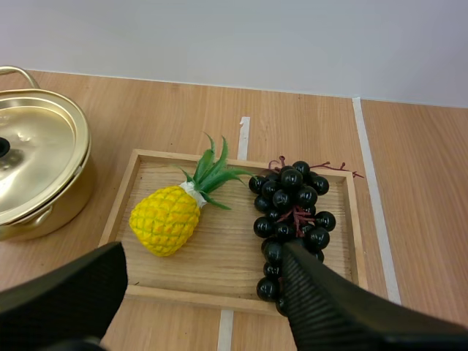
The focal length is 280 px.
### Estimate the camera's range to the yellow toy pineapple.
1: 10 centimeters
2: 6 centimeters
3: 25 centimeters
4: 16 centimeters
3

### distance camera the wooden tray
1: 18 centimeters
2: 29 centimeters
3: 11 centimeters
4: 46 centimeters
2

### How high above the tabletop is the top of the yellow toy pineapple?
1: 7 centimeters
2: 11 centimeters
1

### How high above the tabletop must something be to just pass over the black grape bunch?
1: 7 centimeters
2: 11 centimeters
1

